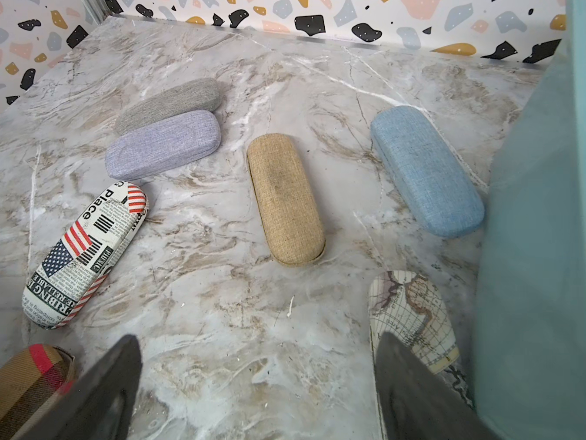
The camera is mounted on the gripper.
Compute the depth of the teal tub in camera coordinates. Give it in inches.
6.6
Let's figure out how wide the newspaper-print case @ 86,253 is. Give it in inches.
2.5
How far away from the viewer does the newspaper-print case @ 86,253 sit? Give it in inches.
12.5
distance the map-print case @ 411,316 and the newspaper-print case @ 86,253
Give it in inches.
12.6
